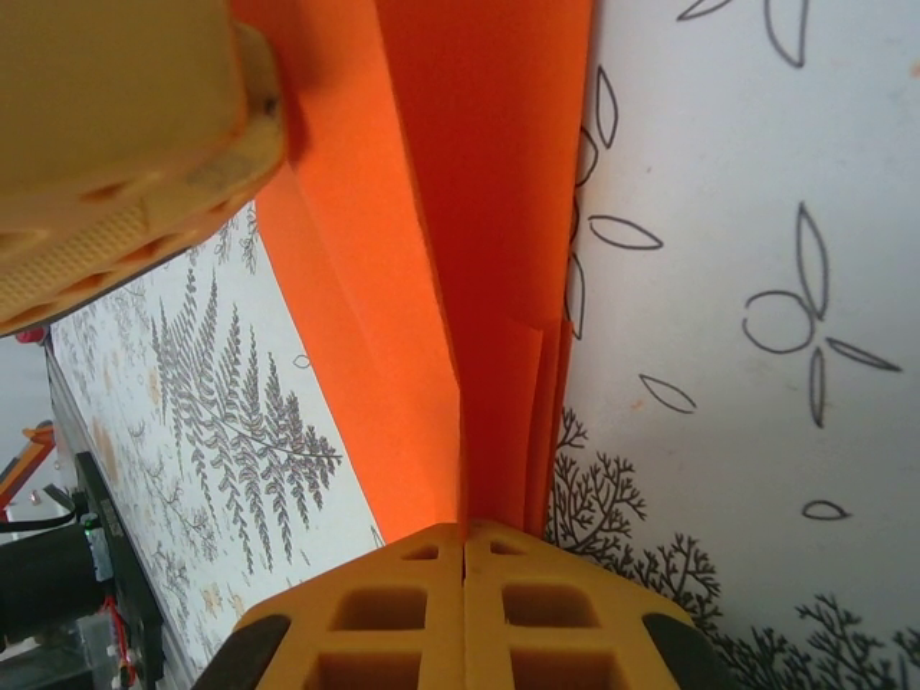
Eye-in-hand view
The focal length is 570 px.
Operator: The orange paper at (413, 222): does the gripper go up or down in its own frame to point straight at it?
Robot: Up.
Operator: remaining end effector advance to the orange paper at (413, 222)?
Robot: 1.2 cm.
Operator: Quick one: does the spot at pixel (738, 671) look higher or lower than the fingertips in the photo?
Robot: Lower.
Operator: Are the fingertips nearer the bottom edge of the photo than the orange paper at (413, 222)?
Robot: Yes.
